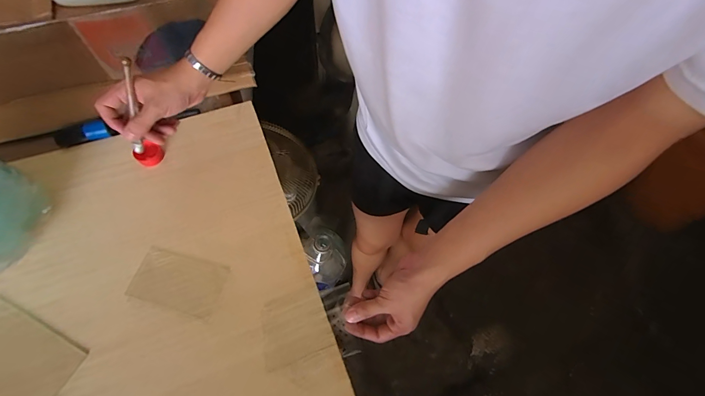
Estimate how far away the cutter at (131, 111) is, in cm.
42.7
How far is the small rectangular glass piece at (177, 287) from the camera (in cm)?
46.2
